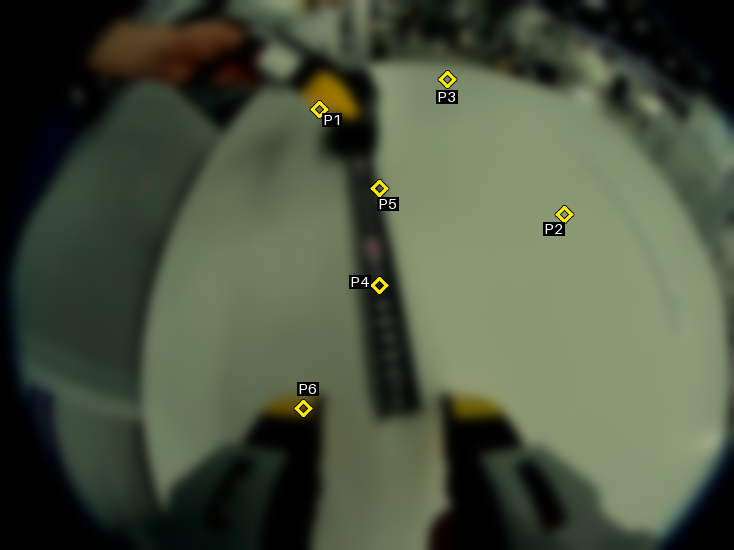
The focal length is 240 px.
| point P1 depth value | 294 mm |
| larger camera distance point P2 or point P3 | point P3 |
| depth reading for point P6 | 89 mm |
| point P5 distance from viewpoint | 184 mm |
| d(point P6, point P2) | 268 mm |
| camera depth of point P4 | 144 mm |
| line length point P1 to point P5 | 233 mm |
